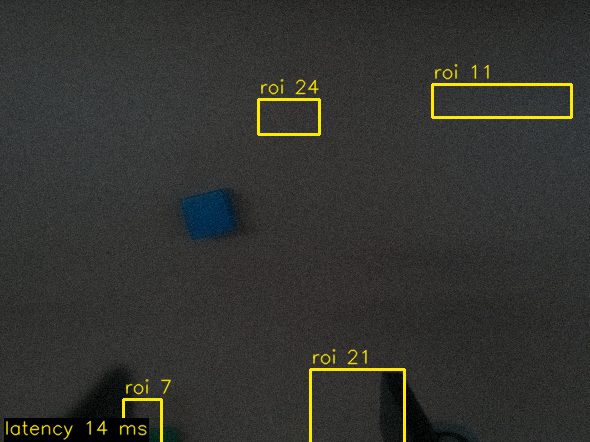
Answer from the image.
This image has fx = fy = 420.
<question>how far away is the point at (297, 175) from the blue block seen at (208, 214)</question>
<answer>12.1 cm.</answer>
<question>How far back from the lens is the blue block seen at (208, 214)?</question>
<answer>48.2 cm.</answer>
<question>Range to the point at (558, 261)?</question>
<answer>54.5 cm.</answer>
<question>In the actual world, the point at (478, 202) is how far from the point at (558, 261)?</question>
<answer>13.4 cm.</answer>
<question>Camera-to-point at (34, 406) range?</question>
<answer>56.0 cm.</answer>
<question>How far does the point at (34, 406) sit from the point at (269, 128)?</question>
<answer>49.0 cm.</answer>
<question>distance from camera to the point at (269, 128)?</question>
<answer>51.7 cm.</answer>
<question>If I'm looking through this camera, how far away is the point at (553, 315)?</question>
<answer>55.5 cm.</answer>
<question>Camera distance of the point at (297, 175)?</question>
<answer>52.5 cm.</answer>
